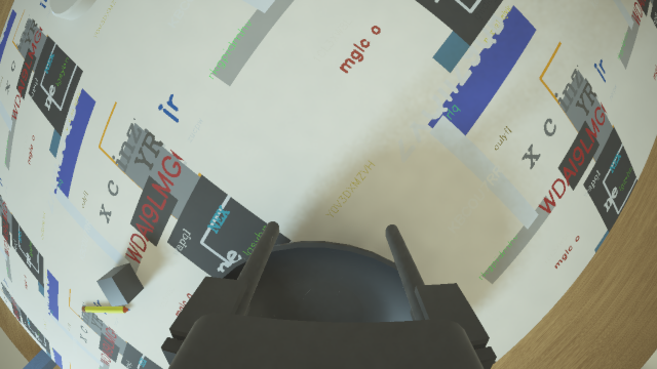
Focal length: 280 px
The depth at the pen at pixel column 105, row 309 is 9.5 inches.
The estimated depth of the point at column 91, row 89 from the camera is 7.4 inches.
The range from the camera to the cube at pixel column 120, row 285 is 8.1 inches.
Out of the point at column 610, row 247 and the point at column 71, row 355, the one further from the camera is the point at column 610, row 247.
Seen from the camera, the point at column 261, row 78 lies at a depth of 7.3 inches.
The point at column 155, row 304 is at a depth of 9.4 inches.
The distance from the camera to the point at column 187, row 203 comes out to 8.2 inches.
